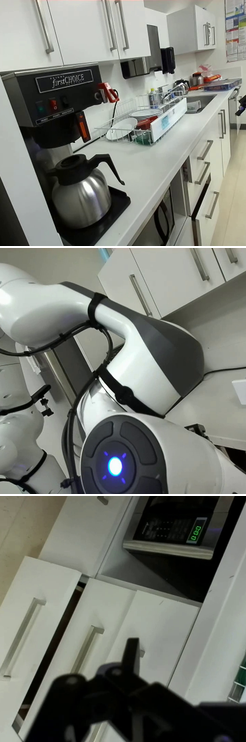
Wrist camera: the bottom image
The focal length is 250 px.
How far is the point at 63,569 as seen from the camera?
790 mm

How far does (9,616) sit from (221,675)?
747 millimetres

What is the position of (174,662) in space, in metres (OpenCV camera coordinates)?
(0.089, 0.076, 0.425)

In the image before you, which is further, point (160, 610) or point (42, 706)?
point (160, 610)

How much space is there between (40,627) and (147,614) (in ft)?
1.273

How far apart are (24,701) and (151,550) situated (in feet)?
1.780

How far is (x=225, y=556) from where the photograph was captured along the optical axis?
0.428 metres

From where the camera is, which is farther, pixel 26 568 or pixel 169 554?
pixel 26 568

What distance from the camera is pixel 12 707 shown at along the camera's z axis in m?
0.734

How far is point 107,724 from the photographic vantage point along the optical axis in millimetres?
511

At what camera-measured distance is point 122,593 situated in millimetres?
612

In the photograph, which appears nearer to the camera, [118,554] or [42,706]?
[42,706]

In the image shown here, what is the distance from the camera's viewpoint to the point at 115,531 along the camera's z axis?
75.9 centimetres

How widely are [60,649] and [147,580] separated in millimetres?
368

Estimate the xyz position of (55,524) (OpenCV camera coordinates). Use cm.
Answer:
(-26.1, -37.4, 104.1)

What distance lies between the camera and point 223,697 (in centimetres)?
50.7

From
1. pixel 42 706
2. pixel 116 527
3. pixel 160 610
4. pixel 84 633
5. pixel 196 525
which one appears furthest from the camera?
pixel 116 527

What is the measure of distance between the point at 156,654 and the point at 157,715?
379 mm

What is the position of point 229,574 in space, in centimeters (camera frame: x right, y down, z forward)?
(18.3, -7.7, 41.1)

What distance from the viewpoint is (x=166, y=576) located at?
34.52 inches

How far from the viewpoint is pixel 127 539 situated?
2.451ft

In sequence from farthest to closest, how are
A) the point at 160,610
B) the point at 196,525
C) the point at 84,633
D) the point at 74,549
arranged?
the point at 74,549 > the point at 84,633 > the point at 196,525 > the point at 160,610

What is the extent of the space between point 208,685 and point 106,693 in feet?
1.233
